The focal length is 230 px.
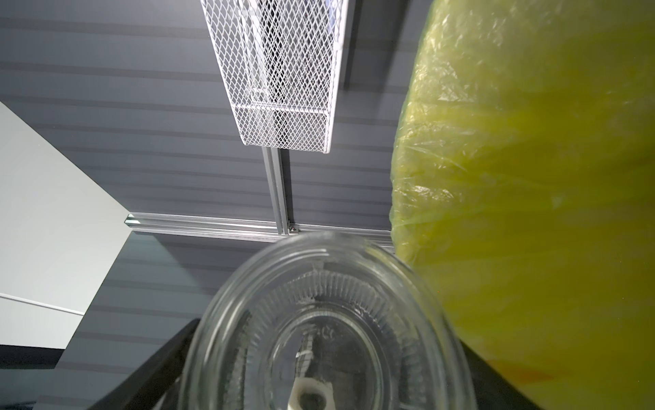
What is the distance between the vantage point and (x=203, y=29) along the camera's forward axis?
0.966ft

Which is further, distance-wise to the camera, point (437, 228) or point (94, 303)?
point (94, 303)

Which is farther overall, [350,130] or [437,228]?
[350,130]

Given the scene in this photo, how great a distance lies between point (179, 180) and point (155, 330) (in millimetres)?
343

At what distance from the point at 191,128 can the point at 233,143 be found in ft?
0.25

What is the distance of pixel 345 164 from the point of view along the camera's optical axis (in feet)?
1.55

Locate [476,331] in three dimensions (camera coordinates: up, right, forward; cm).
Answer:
(-7.4, 9.8, 14.0)

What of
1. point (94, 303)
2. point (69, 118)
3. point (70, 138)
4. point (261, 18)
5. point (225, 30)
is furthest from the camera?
point (94, 303)

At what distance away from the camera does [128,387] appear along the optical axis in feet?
0.20

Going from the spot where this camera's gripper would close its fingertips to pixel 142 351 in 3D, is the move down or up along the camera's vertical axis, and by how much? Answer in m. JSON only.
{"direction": "down", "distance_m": 0.273}

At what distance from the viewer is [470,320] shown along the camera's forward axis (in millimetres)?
146

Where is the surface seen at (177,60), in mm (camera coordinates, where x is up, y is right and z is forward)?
(188, -200, 329)

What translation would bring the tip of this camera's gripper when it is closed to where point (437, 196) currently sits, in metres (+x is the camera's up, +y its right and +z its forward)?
(0.054, 0.098, 0.093)

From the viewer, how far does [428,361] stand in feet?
0.21

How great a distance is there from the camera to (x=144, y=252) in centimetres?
65.6

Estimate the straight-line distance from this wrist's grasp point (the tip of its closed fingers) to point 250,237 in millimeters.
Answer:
616

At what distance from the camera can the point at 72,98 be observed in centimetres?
39.3

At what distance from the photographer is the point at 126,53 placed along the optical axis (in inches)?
12.86

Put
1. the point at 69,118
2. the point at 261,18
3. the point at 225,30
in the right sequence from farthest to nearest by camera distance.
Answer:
1. the point at 69,118
2. the point at 261,18
3. the point at 225,30

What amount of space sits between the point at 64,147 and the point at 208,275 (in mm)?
407

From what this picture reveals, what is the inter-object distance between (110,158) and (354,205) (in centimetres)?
56.8

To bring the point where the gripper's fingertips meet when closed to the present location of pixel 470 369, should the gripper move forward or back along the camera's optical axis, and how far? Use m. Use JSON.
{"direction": "back", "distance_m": 0.027}

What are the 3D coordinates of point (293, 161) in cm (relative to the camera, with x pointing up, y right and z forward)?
(7.6, -5.0, 47.5)

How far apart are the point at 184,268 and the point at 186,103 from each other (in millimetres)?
436

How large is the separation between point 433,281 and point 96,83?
534mm

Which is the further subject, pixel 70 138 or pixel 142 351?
pixel 142 351

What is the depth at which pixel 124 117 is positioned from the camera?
0.42 metres
